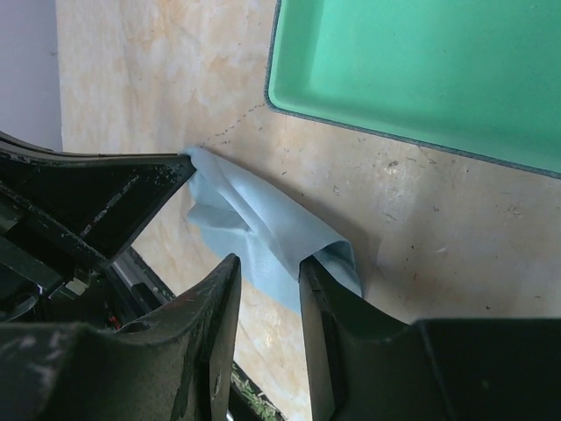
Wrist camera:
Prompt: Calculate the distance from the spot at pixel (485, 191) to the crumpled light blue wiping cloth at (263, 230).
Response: 3.7 in

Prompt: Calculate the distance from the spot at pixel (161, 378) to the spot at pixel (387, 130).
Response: 3.7 in

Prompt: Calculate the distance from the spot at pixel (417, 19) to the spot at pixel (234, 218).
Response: 5.0 in

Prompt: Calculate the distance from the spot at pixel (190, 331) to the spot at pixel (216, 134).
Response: 6.2 in

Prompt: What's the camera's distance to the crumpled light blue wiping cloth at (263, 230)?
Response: 6.5 in

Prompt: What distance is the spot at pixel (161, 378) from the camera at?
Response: 2.0 in

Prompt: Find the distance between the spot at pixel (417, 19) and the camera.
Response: 4.4 in

